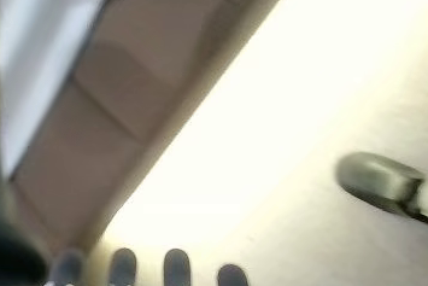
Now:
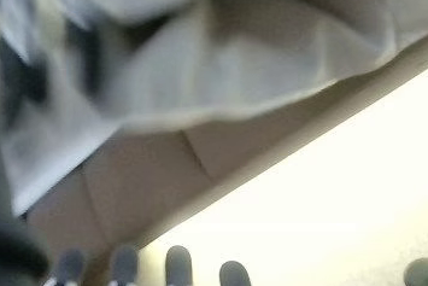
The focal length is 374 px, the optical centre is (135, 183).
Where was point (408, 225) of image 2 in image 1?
[322, 132]
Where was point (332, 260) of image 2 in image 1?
[272, 186]
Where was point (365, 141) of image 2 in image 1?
[265, 72]
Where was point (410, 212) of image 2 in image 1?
[321, 121]
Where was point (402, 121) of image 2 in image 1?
[288, 44]
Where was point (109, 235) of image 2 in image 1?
[64, 237]
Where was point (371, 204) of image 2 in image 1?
[288, 125]
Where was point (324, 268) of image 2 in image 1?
[269, 195]
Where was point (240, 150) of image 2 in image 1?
[161, 108]
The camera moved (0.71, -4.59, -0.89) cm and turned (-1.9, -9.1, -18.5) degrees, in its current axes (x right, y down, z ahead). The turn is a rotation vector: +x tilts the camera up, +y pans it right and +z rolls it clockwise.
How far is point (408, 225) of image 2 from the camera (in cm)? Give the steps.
Match in image 1: (322, 132)
Lens distortion: too large to triangulate
Estimated depth: about 54.7 cm
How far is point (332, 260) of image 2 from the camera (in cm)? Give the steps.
Match in image 1: (272, 186)
Lens distortion: too large to triangulate
Estimated depth: about 58.9 cm
